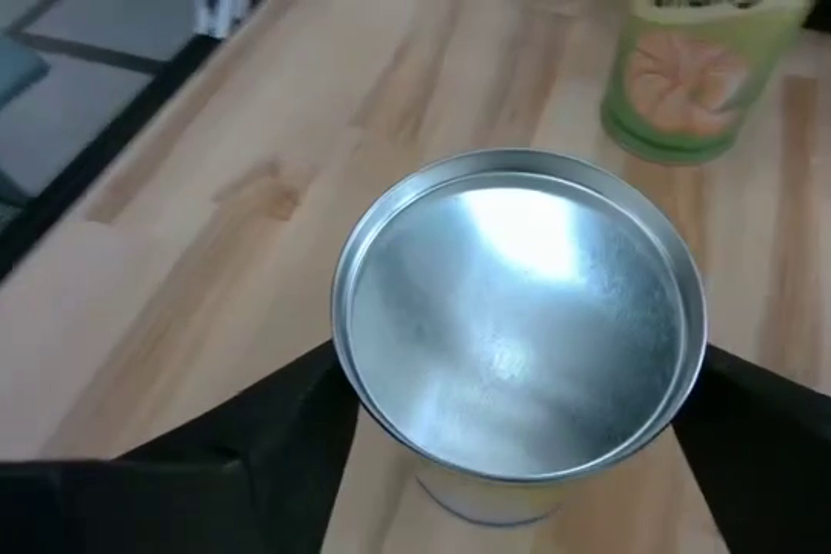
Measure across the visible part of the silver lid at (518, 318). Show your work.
True size ≈ 6.5 cm
Edge pixels: (416, 173), (620, 461)
Apparent size = √((620 − 416)² + (461 − 173)²) = 353 px
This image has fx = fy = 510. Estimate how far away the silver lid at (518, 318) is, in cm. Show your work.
Depth = focal length × true size / apparent size = 510 × 6.5 / 353 = 9.4 cm
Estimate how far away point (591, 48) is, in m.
0.277
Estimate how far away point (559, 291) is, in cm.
9.5
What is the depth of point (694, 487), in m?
0.165
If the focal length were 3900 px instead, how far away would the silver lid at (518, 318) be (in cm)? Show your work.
Depth = focal length × true size / apparent size = 3900 × 6.5 / 353 = 71.8 cm
